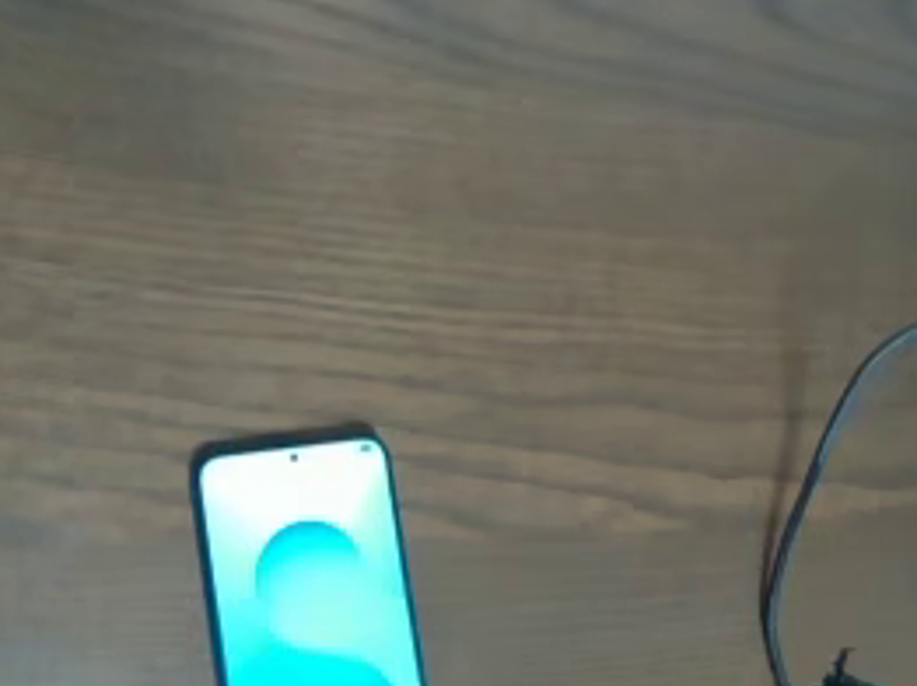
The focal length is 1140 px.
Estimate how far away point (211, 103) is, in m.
0.44
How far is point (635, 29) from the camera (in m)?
0.53
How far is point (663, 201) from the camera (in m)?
0.52
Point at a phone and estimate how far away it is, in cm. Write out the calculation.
Location: (309, 596)
Opposite edges: (223, 685), (417, 657)
Span in pixels = √((417 − 223)² + (685 − 657)²) = 196 px
True span ≈ 7.2 cm
Distance from the camera = focal length × true span / span in pixels = 1140 × 7.2 / 196 = 41.9 cm
